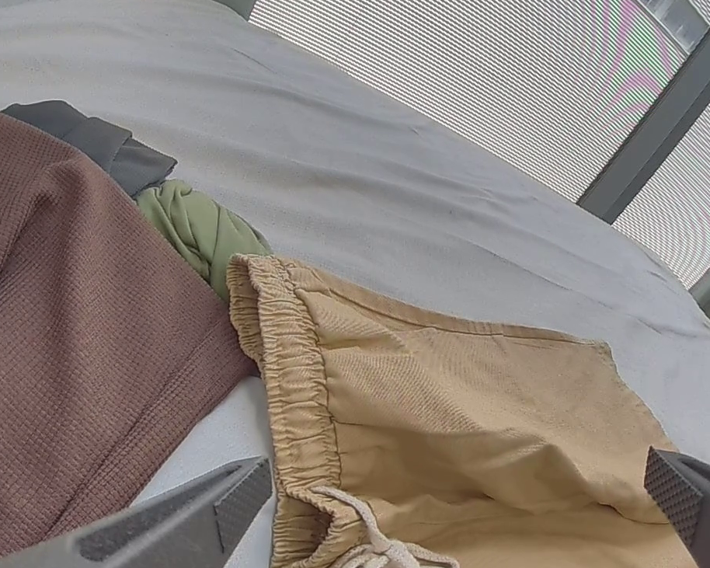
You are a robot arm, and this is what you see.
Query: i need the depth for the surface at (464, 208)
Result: The camera is 61.1cm from the surface at (464, 208).
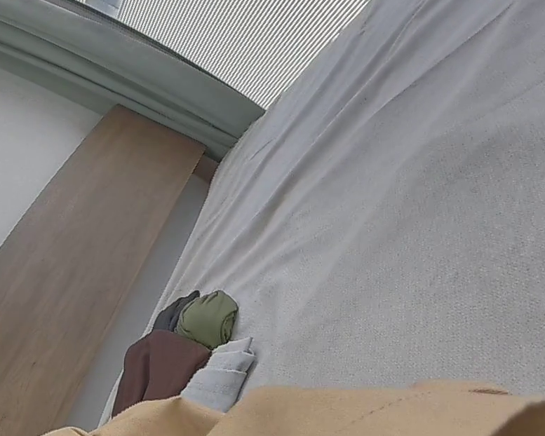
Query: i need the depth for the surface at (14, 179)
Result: The camera is 101.8cm from the surface at (14, 179).
